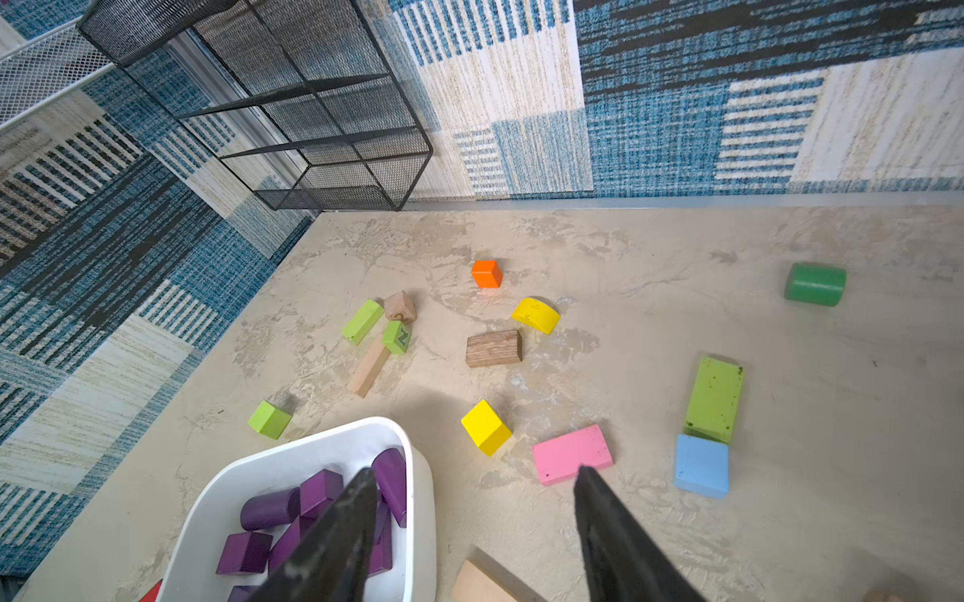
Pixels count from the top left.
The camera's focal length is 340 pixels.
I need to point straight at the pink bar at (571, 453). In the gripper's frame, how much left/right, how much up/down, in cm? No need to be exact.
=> It's 8 centimetres right and 15 centimetres down.
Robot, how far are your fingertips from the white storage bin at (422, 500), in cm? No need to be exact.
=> I estimate 22 centimetres.
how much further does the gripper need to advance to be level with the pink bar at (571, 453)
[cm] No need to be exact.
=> 14 centimetres.
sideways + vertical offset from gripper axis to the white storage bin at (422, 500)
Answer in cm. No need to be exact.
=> You'd move 5 centimetres left and 18 centimetres down.
